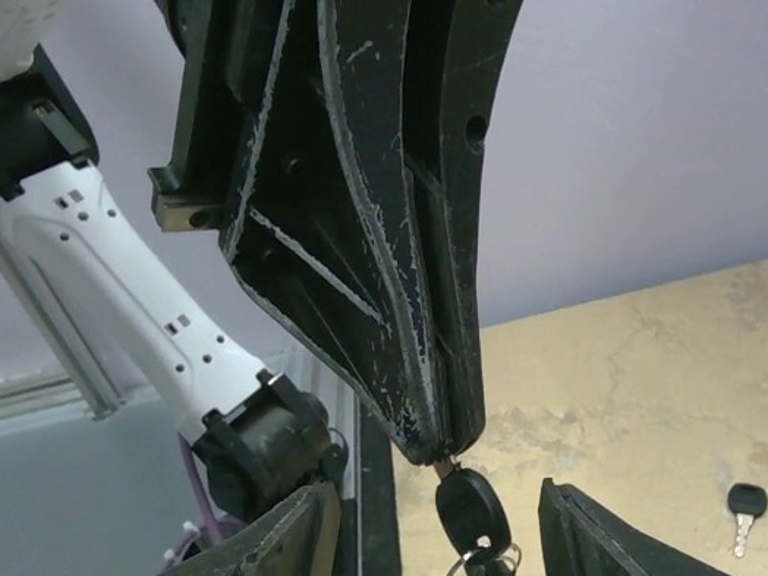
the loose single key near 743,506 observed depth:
462 mm
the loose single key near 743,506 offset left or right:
219 mm to the right
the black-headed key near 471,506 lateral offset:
8 mm to the right
